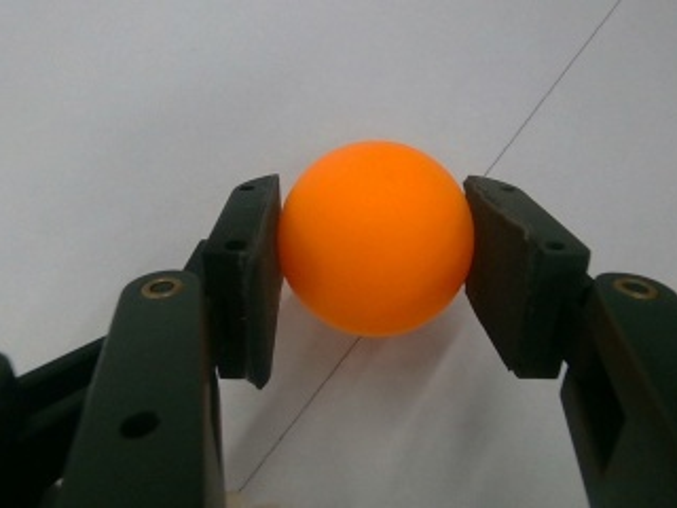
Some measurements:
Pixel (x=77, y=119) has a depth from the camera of 5.4 in.
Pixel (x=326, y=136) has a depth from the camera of 5.5 in.
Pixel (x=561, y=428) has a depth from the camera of 4.4 in.
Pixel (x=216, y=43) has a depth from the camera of 6.0 in.
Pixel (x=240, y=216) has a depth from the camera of 3.4 in.
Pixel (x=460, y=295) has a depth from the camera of 4.8 in.
